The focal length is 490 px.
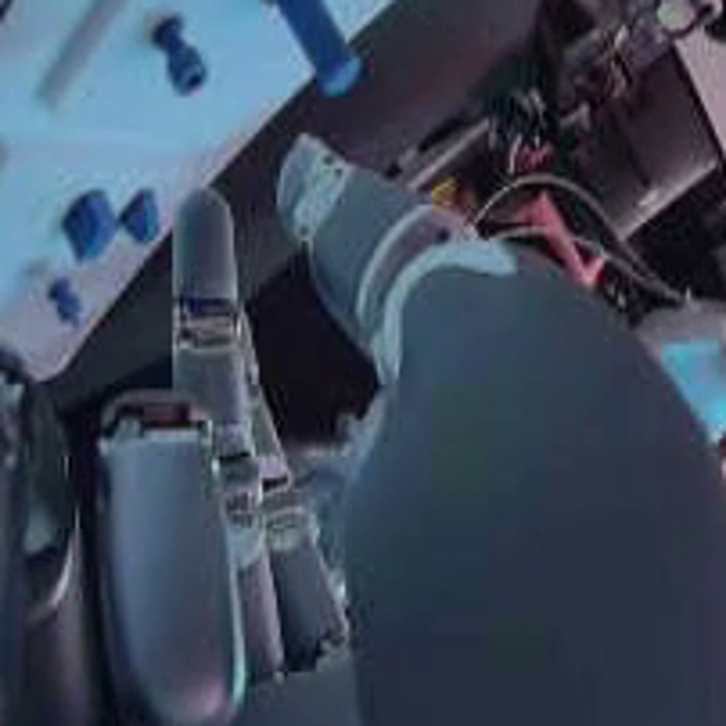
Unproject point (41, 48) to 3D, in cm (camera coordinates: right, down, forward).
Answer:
(-9.6, -7.6, 11.6)

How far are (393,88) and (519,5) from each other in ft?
0.50

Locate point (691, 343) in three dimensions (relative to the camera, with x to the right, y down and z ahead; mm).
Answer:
(329, -18, 421)

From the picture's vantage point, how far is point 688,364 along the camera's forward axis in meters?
0.42

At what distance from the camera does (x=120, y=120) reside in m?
0.17

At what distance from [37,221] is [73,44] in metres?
0.08

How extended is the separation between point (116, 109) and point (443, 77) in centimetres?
37.5

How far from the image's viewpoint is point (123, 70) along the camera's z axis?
147mm

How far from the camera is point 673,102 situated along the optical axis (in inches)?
46.07

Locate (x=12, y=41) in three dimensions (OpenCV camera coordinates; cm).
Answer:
(-9.9, -7.4, 10.5)

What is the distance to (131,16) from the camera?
129 mm

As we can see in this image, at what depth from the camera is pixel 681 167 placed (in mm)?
1207

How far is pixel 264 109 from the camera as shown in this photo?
262mm

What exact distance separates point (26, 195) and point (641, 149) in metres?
1.45

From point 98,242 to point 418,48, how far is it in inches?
10.61

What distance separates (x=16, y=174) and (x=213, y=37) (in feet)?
0.28

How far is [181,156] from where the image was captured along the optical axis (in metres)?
0.23

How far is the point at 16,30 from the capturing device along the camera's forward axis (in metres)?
0.10
